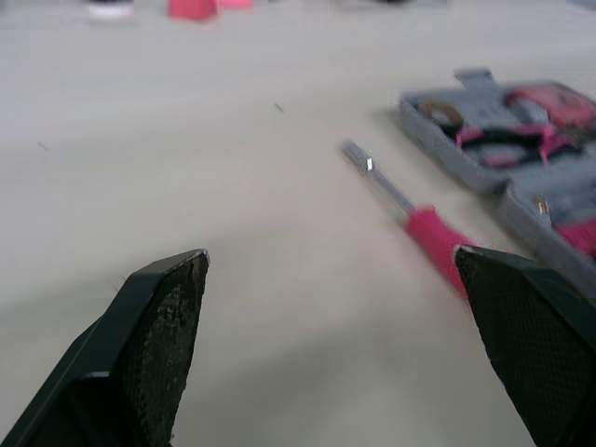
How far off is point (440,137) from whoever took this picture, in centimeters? 26.6 centimeters.
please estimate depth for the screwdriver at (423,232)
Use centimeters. 20.5 centimeters.
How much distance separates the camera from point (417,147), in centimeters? 27.5 centimeters.
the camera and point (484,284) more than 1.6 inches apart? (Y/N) Y.
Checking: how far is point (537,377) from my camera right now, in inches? 2.7 inches.
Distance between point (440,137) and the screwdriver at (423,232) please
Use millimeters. 97 millimeters.
